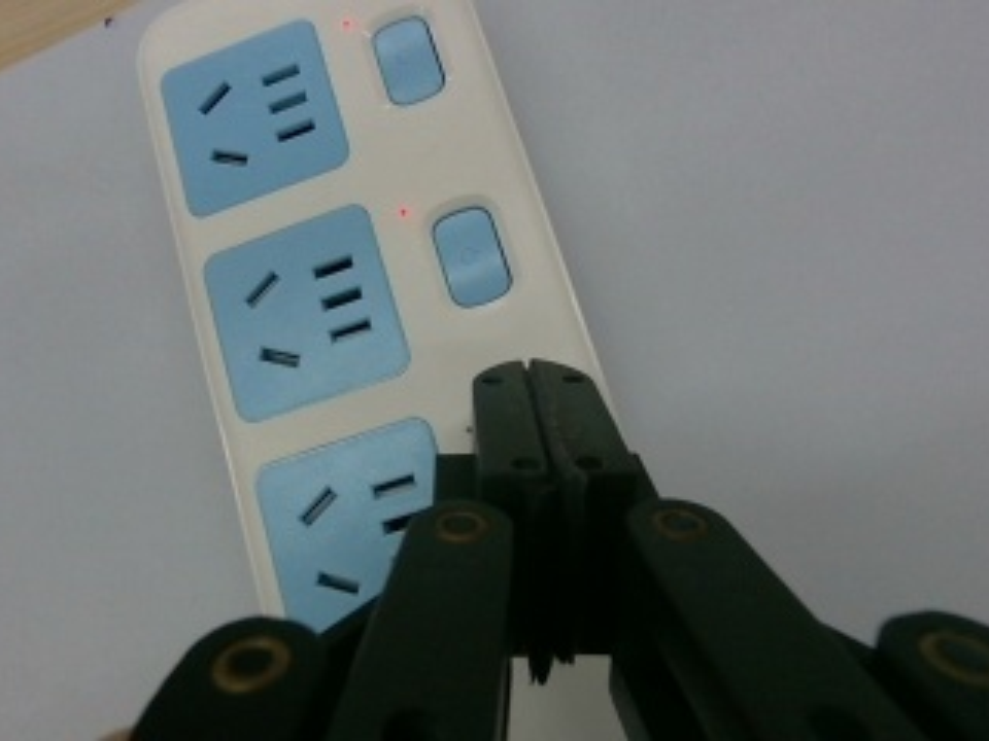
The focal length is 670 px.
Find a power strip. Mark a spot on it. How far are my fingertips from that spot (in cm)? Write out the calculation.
Where the fingertips would meet: at (529, 415), depth ≈ 11.4 cm
Power strip: at (375, 273), depth ≈ 12.3 cm
Ahead = object depth - fingertip depth = 12.3 - 11.4 = 0.9 cm
Right of the fingertips ≈ -2.7 cm
Down from the fingertips ≈ -2.5 cm
Straight-line distance = √(ahead² + right² + down²) = √(0.9² + (-2.7)² + (-2.5)²) = 3.8 cm
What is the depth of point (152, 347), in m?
0.160
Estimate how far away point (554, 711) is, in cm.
9.1
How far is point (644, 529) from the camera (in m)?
0.070
